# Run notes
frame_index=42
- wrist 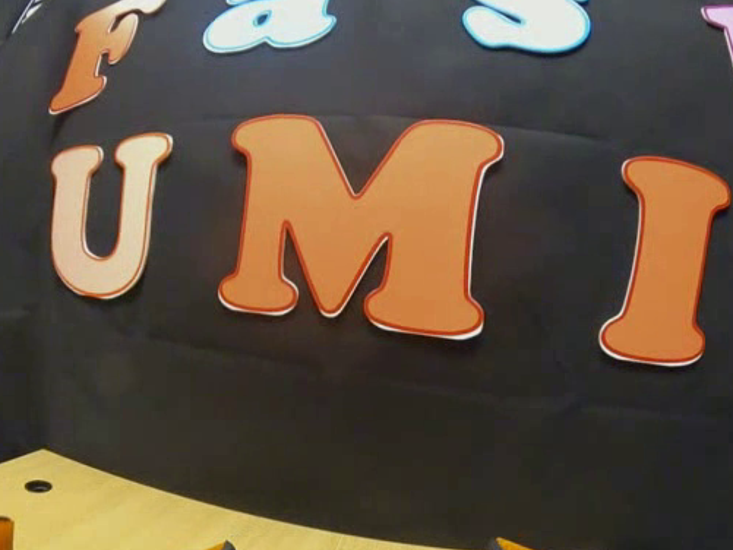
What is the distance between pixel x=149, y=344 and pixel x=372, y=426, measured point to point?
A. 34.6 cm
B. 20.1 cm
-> A. 34.6 cm
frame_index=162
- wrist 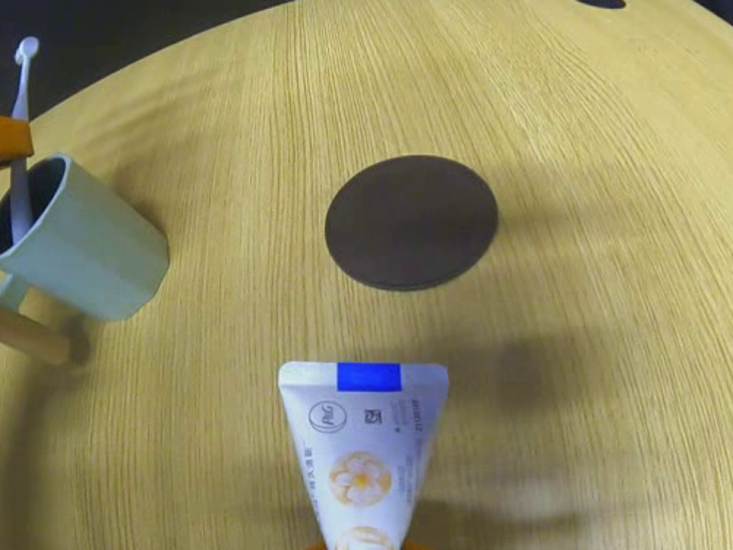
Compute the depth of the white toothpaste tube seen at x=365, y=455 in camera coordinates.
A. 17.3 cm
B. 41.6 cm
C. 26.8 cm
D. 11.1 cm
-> D. 11.1 cm
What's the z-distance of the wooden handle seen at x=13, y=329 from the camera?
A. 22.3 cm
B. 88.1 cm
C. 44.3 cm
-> A. 22.3 cm
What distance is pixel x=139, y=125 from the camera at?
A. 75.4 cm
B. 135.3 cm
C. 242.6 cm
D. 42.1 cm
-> D. 42.1 cm
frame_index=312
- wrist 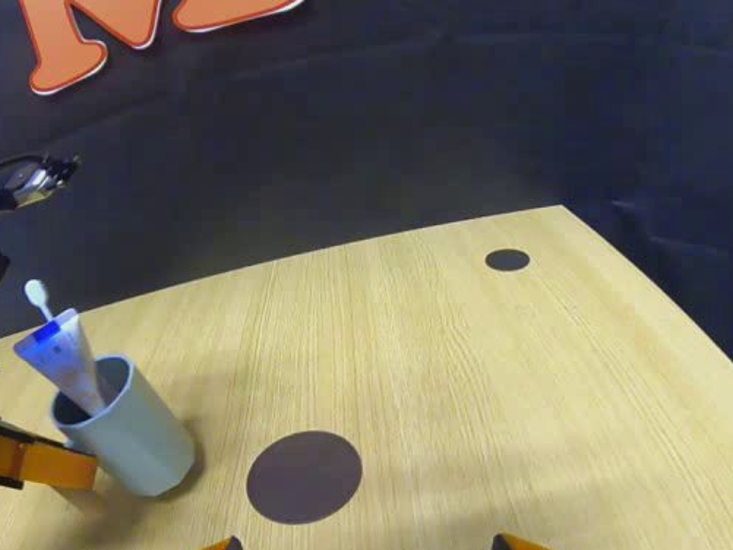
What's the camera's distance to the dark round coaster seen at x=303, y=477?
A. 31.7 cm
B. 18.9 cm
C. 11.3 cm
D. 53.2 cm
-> A. 31.7 cm
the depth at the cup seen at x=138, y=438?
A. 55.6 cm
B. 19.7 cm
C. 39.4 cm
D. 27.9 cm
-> D. 27.9 cm
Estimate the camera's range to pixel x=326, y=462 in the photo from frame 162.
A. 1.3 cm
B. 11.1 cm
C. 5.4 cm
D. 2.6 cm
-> B. 11.1 cm
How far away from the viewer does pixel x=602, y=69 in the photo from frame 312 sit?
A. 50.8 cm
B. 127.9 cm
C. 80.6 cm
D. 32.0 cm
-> A. 50.8 cm
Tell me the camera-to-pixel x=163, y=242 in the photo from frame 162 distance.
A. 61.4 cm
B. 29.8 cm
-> B. 29.8 cm
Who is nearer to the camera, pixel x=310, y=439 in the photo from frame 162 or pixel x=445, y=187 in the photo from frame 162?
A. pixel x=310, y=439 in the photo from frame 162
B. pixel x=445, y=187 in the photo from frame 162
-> A. pixel x=310, y=439 in the photo from frame 162
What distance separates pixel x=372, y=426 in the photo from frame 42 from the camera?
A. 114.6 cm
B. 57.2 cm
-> B. 57.2 cm
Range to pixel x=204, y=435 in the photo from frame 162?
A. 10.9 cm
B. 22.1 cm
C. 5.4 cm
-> B. 22.1 cm
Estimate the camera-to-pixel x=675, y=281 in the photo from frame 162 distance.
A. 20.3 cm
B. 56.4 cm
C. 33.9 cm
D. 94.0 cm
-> A. 20.3 cm
